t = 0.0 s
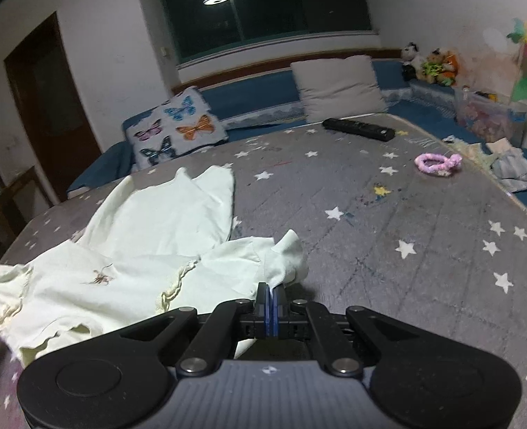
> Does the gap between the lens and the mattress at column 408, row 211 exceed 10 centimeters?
yes
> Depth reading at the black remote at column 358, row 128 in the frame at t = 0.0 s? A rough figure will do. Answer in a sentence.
Along the camera's viewing axis, the black remote at column 358, row 128 in the frame at t = 0.0 s is 47 centimeters out.
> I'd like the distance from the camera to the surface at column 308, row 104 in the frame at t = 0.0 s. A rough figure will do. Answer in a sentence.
The distance between the lens and the surface at column 308, row 104 in the frame at t = 0.0 s is 166 centimeters.
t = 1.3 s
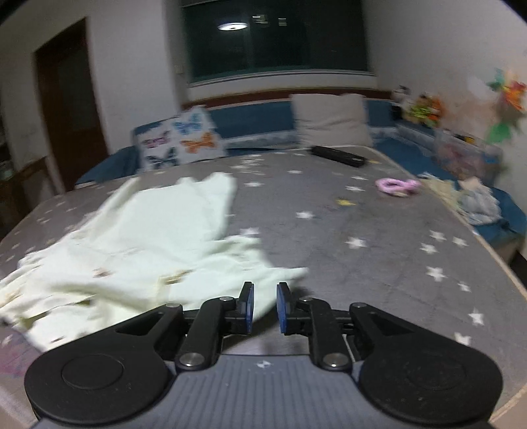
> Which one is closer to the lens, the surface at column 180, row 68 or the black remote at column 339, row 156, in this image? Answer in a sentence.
The surface at column 180, row 68 and the black remote at column 339, row 156 differ in depth, and the closer of them is the black remote at column 339, row 156.
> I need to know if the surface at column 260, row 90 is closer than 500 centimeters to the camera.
yes
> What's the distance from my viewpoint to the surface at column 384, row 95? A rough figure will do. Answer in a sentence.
The scene depth at the surface at column 384, row 95 is 199 centimeters.
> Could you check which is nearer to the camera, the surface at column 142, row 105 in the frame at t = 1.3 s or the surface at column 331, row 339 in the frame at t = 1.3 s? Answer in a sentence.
Between the surface at column 142, row 105 in the frame at t = 1.3 s and the surface at column 331, row 339 in the frame at t = 1.3 s, the one closer to the camera is the surface at column 331, row 339 in the frame at t = 1.3 s.
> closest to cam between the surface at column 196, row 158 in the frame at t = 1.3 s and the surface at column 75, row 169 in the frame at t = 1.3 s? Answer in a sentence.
In the depth comparison of the surface at column 196, row 158 in the frame at t = 1.3 s and the surface at column 75, row 169 in the frame at t = 1.3 s, the closer one is the surface at column 196, row 158 in the frame at t = 1.3 s.
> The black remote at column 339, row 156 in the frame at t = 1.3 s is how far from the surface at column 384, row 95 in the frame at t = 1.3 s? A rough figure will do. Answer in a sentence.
The estimated distance from the black remote at column 339, row 156 in the frame at t = 1.3 s to the surface at column 384, row 95 in the frame at t = 1.3 s is 213 centimeters.
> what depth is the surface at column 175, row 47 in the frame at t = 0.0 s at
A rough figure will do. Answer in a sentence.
The surface at column 175, row 47 in the frame at t = 0.0 s lies at roughly 214 centimeters from the camera.
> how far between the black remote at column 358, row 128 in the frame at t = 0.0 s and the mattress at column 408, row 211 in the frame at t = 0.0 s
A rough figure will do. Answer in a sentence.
The direct distance between the black remote at column 358, row 128 in the frame at t = 0.0 s and the mattress at column 408, row 211 in the frame at t = 0.0 s works out to 26 centimeters.
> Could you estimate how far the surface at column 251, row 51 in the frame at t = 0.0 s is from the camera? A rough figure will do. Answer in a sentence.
From where the picture was taken, the surface at column 251, row 51 in the frame at t = 0.0 s is about 211 centimeters away.
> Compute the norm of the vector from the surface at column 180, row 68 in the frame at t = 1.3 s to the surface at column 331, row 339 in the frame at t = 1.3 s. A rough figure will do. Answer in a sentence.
The estimated distance from the surface at column 331, row 339 in the frame at t = 1.3 s to the surface at column 180, row 68 in the frame at t = 1.3 s is 258 centimeters.
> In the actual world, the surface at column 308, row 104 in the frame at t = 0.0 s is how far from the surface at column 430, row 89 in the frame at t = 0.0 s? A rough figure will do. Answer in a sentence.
A string stretched from the surface at column 308, row 104 in the frame at t = 0.0 s to the surface at column 430, row 89 in the frame at t = 0.0 s would measure 89 centimeters.
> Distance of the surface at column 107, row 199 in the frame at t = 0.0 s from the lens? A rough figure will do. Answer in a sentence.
From the lens, the surface at column 107, row 199 in the frame at t = 0.0 s is about 42 centimeters away.
